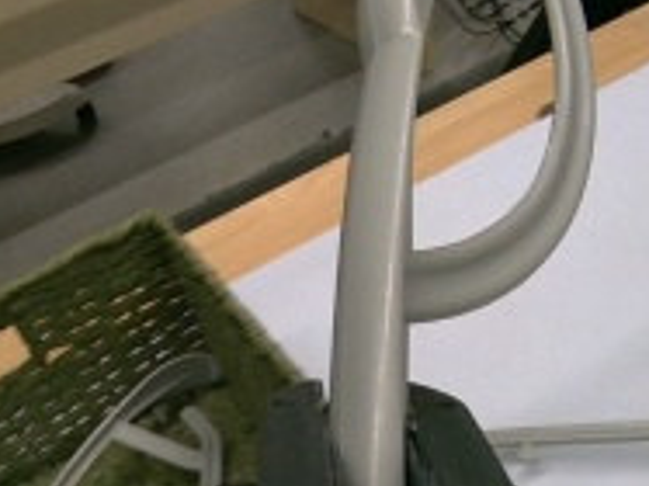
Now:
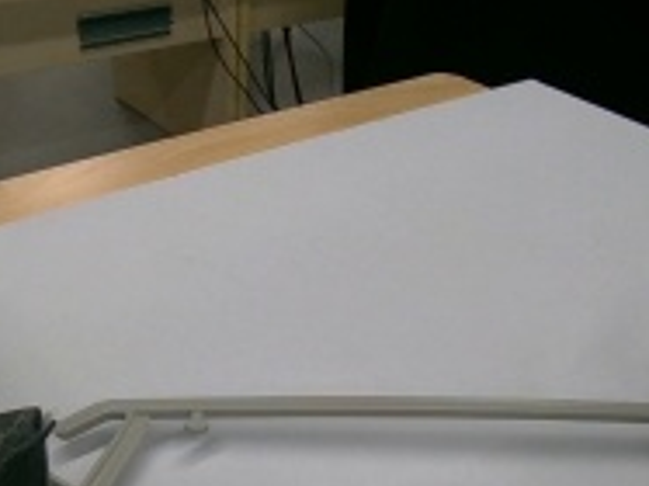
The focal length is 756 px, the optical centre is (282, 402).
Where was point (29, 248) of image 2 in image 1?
[328, 272]
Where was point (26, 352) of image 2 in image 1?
hidden
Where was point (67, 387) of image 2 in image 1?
hidden
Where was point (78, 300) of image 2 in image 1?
hidden
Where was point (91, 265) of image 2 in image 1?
hidden
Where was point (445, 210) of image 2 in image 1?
out of view
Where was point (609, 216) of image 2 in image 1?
out of view
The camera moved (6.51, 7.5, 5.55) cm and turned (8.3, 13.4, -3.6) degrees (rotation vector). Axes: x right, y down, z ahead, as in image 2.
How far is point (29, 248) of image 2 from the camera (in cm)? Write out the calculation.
In image 1: (328, 272)
Lens distortion: small
With the camera's turn undone = (328, 272) rotated by (-8.3, -13.4, 3.6) degrees = (155, 380)
Shift in y = 380 − 248 = 132 px
Pixels from centre = 380 − 402 = -22 px
Depth = (focal length × move down − pixels from centre × move ahead) / shift = (756 × 7.5 − (-22) × 5.55) / 132 = (5670 − (-122.1)) / 132 = 5792.1 / 132 = 43.9 cm
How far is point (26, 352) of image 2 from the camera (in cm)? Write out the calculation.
In image 1: hidden, so can't triangulate
Depth by eye ≈ 37.1 cm
